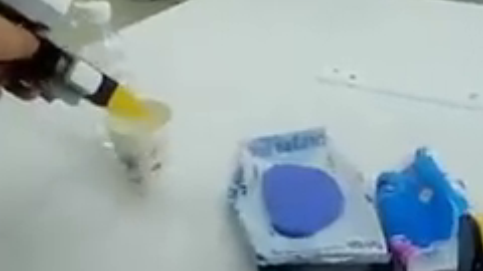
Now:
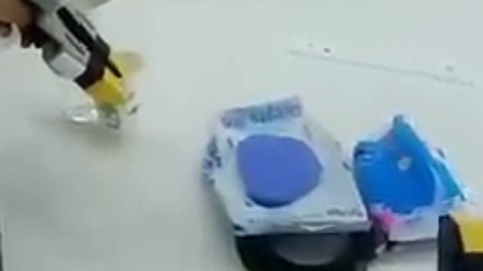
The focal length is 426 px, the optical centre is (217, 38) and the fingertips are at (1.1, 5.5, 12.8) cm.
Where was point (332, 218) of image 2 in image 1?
[353, 250]
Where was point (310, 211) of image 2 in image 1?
[332, 243]
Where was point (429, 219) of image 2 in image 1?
[447, 252]
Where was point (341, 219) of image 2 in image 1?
[361, 251]
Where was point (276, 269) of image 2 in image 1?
out of view
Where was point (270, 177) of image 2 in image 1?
[294, 208]
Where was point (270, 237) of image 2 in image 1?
[292, 267]
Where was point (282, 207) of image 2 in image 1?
[305, 238]
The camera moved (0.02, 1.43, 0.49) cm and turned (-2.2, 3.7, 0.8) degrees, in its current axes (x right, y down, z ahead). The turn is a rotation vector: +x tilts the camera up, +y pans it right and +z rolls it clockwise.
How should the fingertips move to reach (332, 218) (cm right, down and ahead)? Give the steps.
Same point in image 1: (353, 250)
Lens distortion: too large to triangulate
Depth by eye: about 29.0 cm
Right of the camera: about 8.6 cm
Down from the camera: about 13.5 cm
Offset = (right, down, depth) - fingertips = (8.6, 13.5, 29.0) - (1.1, 5.5, 12.8) = (7.5, 8.0, 16.2) cm
Between the fingers? no
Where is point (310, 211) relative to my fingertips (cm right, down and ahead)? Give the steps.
Same point in image 1: (332, 243)
Lens distortion: too large to triangulate
Depth by eye: about 31.2 cm
Right of the camera: about 7.4 cm
Down from the camera: about 13.8 cm
Offset = (right, down, depth) - fingertips = (7.4, 13.8, 31.2) - (1.1, 5.5, 12.8) = (6.3, 8.3, 18.4) cm
Between the fingers? no
